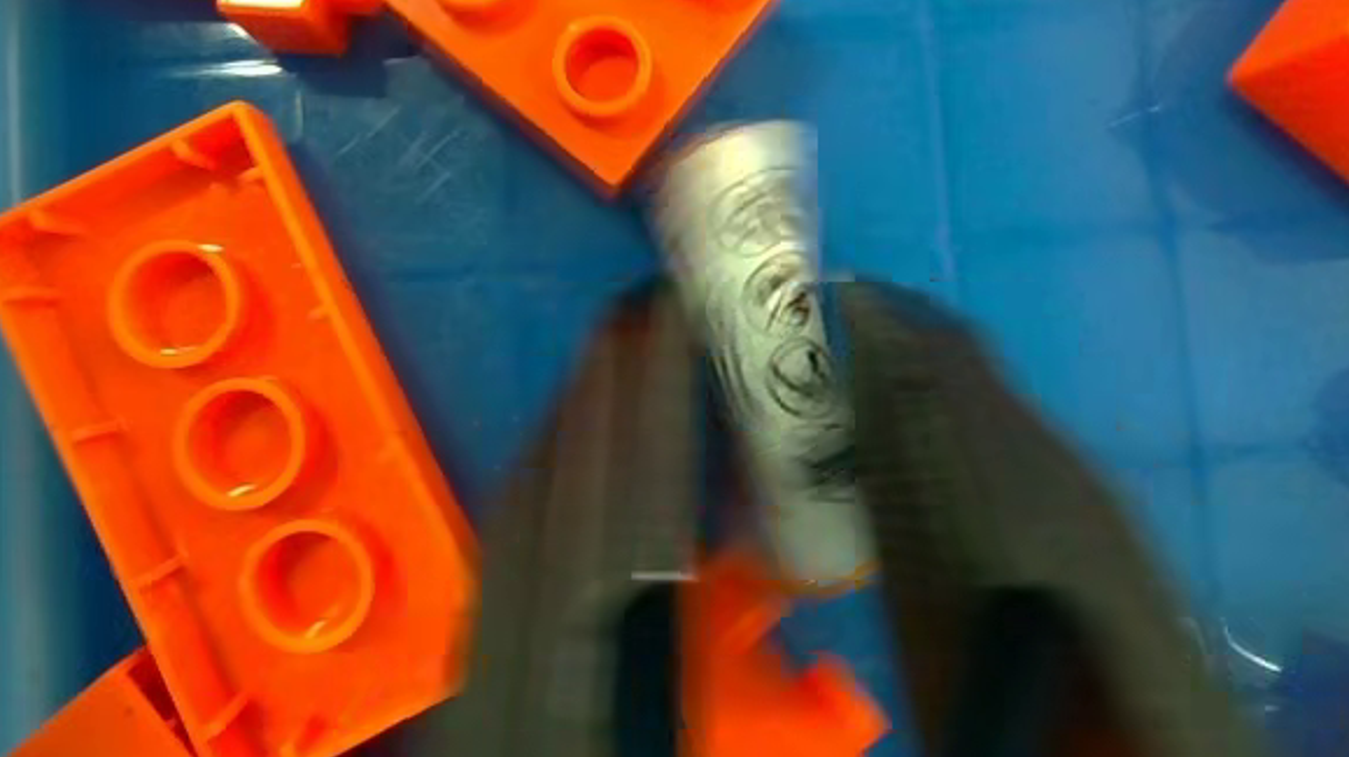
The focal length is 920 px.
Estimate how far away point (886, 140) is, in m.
0.114
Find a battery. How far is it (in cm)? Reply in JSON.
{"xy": [765, 336], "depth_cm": 9.0}
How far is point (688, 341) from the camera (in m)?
0.085
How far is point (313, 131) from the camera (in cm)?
10.8
